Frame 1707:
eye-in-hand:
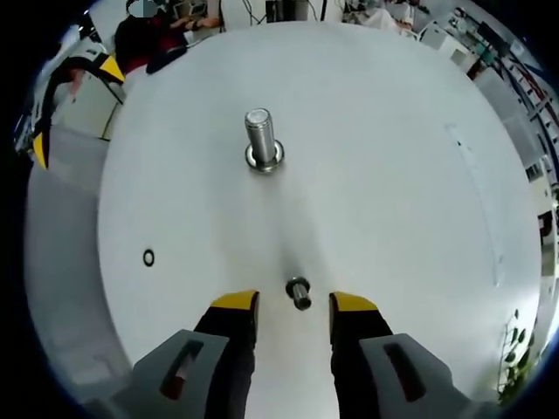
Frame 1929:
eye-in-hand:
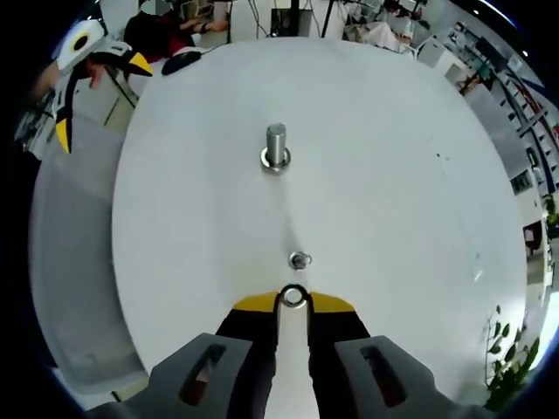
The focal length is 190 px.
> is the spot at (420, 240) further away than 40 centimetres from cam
no
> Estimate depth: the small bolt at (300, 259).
19.3 centimetres
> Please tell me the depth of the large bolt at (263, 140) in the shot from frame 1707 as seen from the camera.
12.9 centimetres
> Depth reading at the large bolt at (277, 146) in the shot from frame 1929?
17.8 centimetres
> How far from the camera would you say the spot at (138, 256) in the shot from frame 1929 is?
18.0 centimetres
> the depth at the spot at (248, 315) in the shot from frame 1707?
7.8 centimetres
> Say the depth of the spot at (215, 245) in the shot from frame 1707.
15.9 centimetres
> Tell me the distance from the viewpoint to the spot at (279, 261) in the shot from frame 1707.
15.6 centimetres
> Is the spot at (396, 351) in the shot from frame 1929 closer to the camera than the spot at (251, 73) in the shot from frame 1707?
yes
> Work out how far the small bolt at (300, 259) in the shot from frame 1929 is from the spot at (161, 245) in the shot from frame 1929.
16.8 centimetres
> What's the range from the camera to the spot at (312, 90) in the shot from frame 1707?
20.7 centimetres
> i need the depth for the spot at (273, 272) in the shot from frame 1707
15.3 centimetres
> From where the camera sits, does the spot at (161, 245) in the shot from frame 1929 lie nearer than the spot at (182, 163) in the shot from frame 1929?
yes
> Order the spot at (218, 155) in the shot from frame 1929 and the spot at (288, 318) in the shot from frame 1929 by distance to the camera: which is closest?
the spot at (288, 318) in the shot from frame 1929
